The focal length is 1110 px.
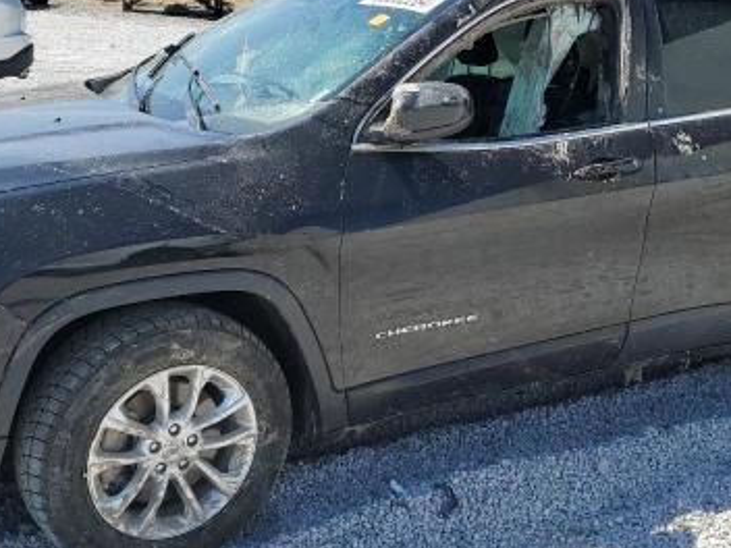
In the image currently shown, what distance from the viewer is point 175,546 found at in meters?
3.20

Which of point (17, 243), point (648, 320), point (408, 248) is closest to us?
point (17, 243)

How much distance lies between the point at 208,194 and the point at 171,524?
0.96 meters

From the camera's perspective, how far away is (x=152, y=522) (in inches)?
124

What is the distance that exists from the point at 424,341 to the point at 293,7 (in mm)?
1440

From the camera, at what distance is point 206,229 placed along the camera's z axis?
120 inches

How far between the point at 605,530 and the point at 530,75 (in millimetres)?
1534

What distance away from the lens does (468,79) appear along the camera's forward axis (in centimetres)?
373

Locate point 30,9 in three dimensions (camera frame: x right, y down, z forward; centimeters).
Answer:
(-605, -478, 1993)

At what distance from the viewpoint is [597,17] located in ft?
12.6

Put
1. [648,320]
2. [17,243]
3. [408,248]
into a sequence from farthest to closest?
[648,320] > [408,248] > [17,243]

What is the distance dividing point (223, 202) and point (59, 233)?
1.52ft

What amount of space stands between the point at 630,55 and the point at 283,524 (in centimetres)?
198

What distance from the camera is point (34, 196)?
2.91 meters

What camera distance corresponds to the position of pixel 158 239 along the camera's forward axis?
2.98 metres

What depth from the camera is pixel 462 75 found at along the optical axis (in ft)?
12.2

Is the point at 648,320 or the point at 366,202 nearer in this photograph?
the point at 366,202

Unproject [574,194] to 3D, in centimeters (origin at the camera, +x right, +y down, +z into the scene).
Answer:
(69, -26, 365)

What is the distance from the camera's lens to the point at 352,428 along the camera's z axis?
3490 millimetres

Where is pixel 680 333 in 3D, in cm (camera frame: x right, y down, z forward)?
(116, 22, 409)

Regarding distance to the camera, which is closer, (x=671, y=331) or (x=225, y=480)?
(x=225, y=480)

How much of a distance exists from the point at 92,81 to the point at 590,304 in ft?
6.95
